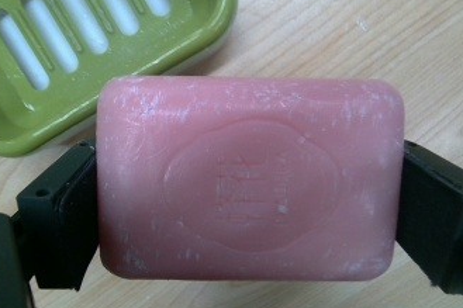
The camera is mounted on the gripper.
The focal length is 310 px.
### Which half of the photo could you skip when looking for the part of the green soap dish located at x=24, y=41, left or right?
right

### For someone behind the camera facing the same way, is the green soap dish located at x=24, y=41 on their left-hand side?
yes

